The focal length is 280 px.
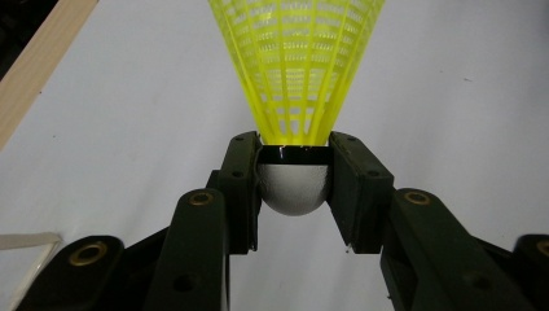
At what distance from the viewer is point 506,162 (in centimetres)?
18.9

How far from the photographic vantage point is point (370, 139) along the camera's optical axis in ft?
0.690

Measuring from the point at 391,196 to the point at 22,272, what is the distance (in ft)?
0.941

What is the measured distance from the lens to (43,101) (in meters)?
0.281

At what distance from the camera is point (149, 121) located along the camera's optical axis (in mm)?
251

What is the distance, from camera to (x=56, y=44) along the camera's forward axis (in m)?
0.326

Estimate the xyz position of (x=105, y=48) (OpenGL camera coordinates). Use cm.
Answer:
(-17.5, 11.1, -29.0)

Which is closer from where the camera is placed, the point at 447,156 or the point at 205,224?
the point at 205,224

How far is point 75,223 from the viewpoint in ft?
0.756

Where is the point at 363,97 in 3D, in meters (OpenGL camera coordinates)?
(0.072, 0.045, -0.223)

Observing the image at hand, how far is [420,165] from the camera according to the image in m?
0.199

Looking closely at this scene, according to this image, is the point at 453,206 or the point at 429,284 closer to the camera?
the point at 429,284

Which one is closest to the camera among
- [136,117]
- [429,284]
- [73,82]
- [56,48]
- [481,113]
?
[429,284]

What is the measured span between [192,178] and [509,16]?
0.940 feet

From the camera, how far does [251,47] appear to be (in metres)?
0.074

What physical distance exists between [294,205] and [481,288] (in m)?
0.049

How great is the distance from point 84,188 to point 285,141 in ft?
0.754
